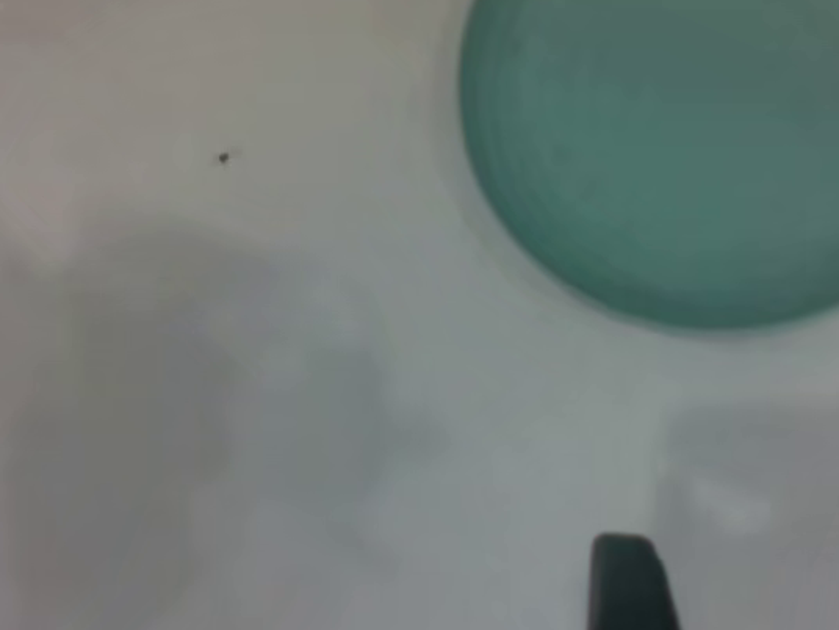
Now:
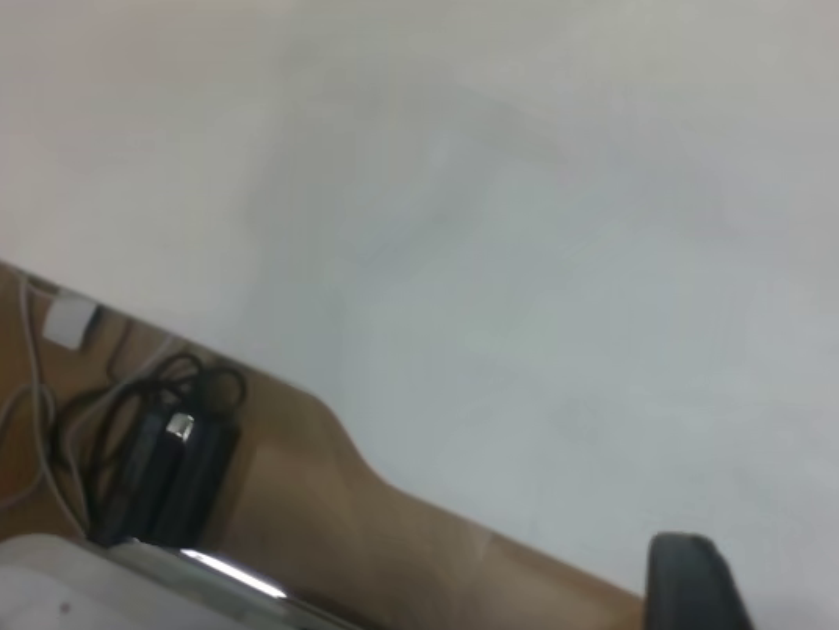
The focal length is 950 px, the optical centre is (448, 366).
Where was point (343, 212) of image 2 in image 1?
[212, 527]
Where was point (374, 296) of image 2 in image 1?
[257, 626]
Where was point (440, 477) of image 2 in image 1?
out of view
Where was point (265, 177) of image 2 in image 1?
[121, 492]
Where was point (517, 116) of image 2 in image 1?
[392, 396]
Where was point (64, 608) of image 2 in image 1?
out of view
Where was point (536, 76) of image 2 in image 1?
[408, 345]
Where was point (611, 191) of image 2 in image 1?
[507, 480]
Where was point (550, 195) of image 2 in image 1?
[439, 489]
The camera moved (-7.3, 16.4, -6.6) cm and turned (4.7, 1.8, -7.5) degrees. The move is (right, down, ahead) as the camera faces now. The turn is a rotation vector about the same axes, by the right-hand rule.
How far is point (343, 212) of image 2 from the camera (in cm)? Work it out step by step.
Match in image 1: (212, 527)
Lens distortion: small
Without the rotation = (212, 527) rotated by (-4.7, -1.8, 7.5) degrees = (151, 575)
Parallax in y = 575 - 212 = 363 px
Pixels from centre = 575 - 366 = 209 px
Depth = (focal length * move down - pixels from centre * move ahead) / parallax = (950 * 16.4 - 209 * (-6.6)) / 363 = (15580 - (-1379.4)) / 363 = 16959.4 / 363 = 46.7 cm
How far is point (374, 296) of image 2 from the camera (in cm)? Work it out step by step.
Match in image 1: (257, 626)
Lens distortion: small
Without the rotation = (257, 626) rotated by (-4.7, -1.8, 7.5) degrees = (182, 684)
Parallax in y = 684 - 296 = 388 px
Pixels from centre = 684 - 366 = 318 px
Depth = (focal length * move down - pixels from centre * move ahead) / parallax = (950 * 16.4 - 318 * (-6.6)) / 388 = (15580 - (-2098.8)) / 388 = 17678.8 / 388 = 45.6 cm
